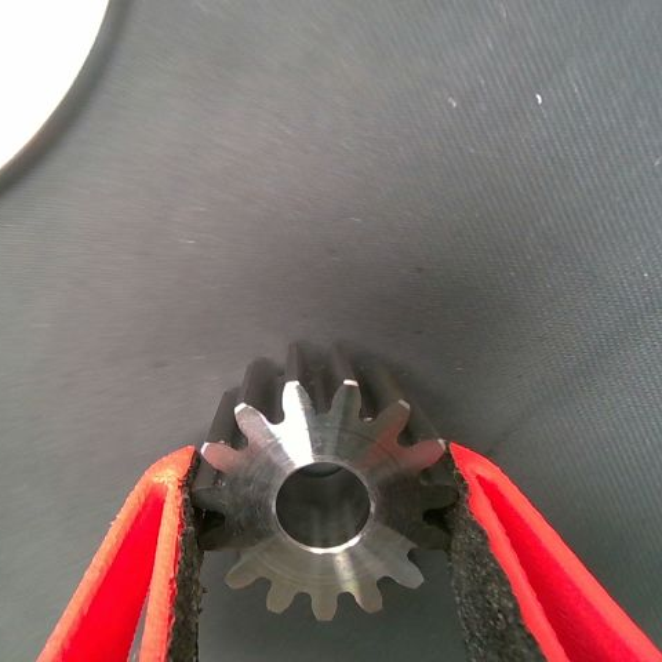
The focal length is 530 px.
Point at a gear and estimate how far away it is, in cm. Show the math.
Location: (319, 495)
Edge pixels: (204, 458), (437, 508)
Span in pixels = sqrt((437 - 204)^2 + (508 - 458)^2) = 238 px
Physical span: about 3.7 cm
Depth = focal length * physical span / span in pixels = 530 * 3.7 / 238 = 8.2 cm
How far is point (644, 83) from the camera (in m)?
0.095
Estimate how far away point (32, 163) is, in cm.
10.4
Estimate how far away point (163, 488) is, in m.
0.082
